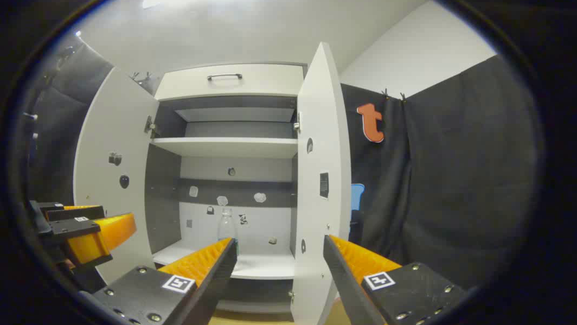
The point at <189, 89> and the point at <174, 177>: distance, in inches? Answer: 16.1 inches
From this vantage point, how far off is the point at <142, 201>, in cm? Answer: 39.1 centimeters
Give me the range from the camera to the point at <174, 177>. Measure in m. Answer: 0.612 meters
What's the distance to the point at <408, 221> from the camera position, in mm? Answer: 832 millimeters
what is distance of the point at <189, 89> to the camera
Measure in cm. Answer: 45.5 centimeters
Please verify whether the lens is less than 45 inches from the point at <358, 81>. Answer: nope
